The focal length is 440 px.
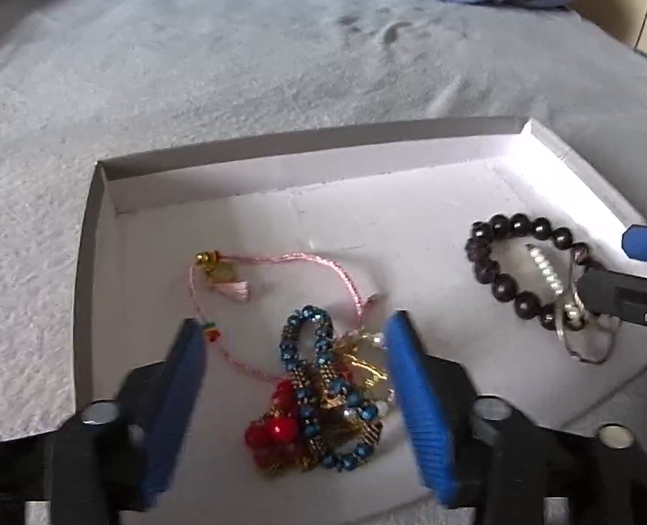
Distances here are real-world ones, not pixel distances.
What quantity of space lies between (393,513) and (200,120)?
28.0 cm

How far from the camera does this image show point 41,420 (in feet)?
0.471

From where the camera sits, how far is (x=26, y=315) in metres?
0.174

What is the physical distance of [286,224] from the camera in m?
0.235

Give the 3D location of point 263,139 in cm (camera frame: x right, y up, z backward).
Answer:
(-3.3, 6.7, -23.1)

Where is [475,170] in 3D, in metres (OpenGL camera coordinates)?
(0.105, 0.061, -0.287)

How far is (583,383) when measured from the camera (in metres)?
0.182

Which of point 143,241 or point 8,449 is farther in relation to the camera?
point 143,241

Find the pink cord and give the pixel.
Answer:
[298,275]

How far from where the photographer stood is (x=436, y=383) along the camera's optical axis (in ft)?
0.278

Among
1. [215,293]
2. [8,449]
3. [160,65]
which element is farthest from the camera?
[160,65]

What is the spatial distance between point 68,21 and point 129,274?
1.572 feet

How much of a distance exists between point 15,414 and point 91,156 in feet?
0.605

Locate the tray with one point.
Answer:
[86, 288]

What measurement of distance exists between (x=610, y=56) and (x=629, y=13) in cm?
84.8

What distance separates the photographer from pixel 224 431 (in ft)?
0.509

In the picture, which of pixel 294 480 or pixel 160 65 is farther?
pixel 160 65

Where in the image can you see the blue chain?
(323, 389)

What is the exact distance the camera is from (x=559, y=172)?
27.2cm

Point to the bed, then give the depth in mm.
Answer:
(225, 81), 351 mm

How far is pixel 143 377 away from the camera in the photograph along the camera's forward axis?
0.087 m
